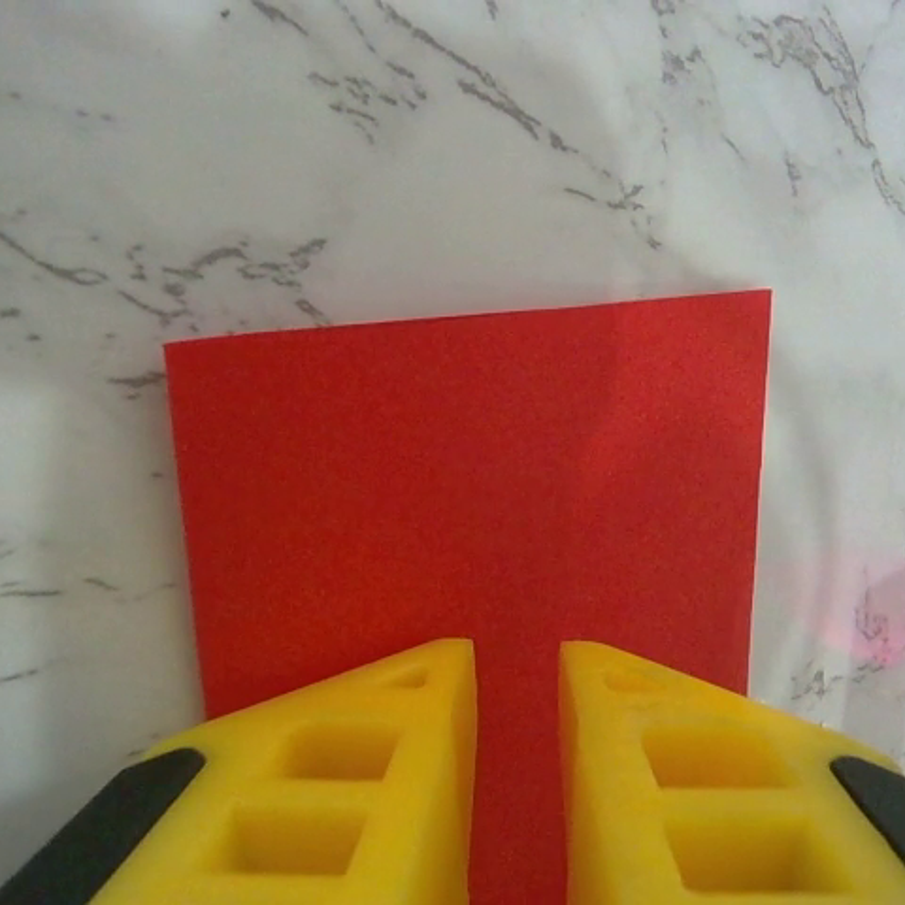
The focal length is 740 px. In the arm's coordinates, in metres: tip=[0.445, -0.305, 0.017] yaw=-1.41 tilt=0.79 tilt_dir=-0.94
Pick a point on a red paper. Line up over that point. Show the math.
Red paper: pixel (519, 481)
Spot straight below the gripper: (499, 669)
Gap right in the picture ≈ 0.003 m
Gap up in the picture ≈ 0.025 m
Picture right, in the arm's axes = (cos(yaw), sin(yaw)) = (cos(-1.41), sin(-1.41)) = (0.160, -0.987)
Picture up, in the arm's axes = (-sin(yaw), cos(yaw)) = (0.987, 0.160)
Move = gap right · picture right + gap up · picture up = 0.003 · (0.160, -0.987) + 0.025 · (0.987, 0.160) = (0.025, 0.001) m
New position = tip + move = (0.445, -0.305) + (0.025, 0.001) = (0.470, -0.304) m
Distance to move = √(0.025² + 0.001²) = 0.025 m
Lined up already (within 0.02 m)? 0.025 ≥ 0.02, so no
